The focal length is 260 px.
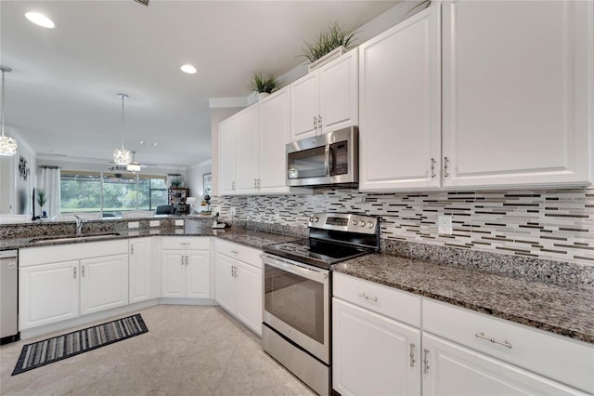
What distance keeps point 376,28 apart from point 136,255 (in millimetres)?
3307

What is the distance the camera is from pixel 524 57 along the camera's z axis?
1.11 metres

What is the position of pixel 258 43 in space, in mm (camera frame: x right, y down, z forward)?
(-364, -1459, 2410)

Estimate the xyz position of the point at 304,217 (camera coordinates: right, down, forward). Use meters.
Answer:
(0.08, 0.21, 2.67)

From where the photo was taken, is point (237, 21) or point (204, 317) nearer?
point (237, 21)

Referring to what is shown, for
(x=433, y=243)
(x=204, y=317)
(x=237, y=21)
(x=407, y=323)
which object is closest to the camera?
(x=407, y=323)

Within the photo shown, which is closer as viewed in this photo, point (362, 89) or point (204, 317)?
point (362, 89)

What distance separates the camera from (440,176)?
1382 millimetres

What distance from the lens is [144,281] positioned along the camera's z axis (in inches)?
116

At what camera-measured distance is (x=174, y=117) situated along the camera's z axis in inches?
177

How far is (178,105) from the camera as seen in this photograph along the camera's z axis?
12.8ft

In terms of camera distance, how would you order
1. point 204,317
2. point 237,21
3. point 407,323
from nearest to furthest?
point 407,323, point 237,21, point 204,317

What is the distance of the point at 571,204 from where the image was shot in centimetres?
122

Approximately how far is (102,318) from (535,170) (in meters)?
3.76

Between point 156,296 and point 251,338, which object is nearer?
point 251,338

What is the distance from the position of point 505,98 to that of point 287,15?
5.53ft

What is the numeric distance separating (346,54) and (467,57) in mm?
805

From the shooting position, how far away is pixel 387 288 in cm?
130

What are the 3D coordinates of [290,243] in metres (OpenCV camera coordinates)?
(-0.06, 0.40, 2.26)

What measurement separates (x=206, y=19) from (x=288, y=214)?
1.93 m

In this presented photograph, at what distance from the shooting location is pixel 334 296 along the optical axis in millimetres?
1558

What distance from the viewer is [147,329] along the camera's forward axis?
2.51 metres

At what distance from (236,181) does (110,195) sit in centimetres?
885
